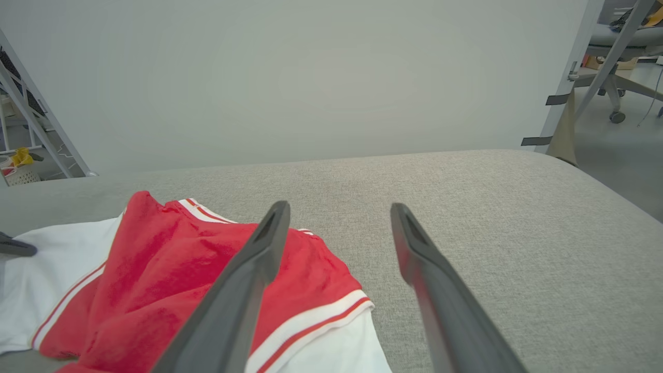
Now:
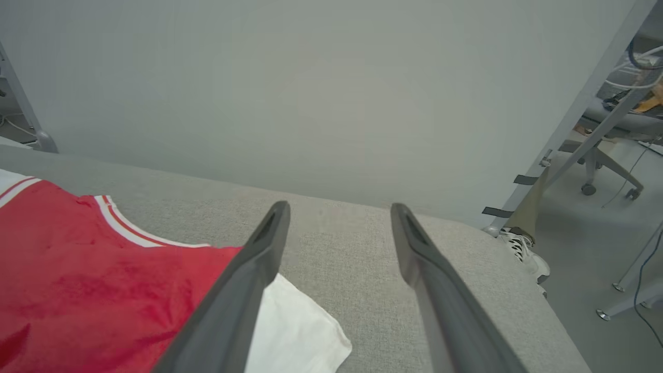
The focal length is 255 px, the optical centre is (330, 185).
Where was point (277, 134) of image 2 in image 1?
[307, 117]
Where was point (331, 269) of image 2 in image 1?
[403, 196]
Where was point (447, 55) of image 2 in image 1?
out of view
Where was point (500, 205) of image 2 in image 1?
[537, 133]
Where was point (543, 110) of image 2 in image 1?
[557, 24]
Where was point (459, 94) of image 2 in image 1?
[472, 30]
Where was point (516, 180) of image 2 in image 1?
[547, 102]
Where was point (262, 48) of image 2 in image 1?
[278, 37]
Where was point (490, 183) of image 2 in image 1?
[522, 112]
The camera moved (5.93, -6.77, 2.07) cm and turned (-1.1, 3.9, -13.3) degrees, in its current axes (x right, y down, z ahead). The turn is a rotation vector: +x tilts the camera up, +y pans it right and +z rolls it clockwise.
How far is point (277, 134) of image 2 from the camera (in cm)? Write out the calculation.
Same point in image 1: (307, 117)
Lens distortion: small
Without the rotation = (307, 117) rotated by (1.1, -3.9, 13.3) degrees = (306, 106)
Parallax in x = 306 - 277 = 29 px
Pixels from centre = 306 - 330 = -24 px
Depth = (focal length × move right - pixels from centre × move ahead) / parallax = (255 × 5.93 - (-24) × 2.07) / 29 = (1512.15 - (-49.68)) / 29 = 1561.83 / 29 = 53.9 cm
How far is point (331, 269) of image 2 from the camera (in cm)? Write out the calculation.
Same point in image 1: (403, 196)
Lens distortion: small
Without the rotation = (403, 196) rotated by (1.1, -3.9, 13.3) degrees = (381, 205)
Parallax in y = 205 - 269 = -64 px
Pixels from centre = 205 - 185 = 20 px
Depth = (focal length × move down - pixels from centre × move ahead) / parallax = (255 × (-6.77) - 20 × 2.07) / (-64) = (-1726.35 - 41.4) / (-64) = -1767.75 / (-64) = 27.6 cm
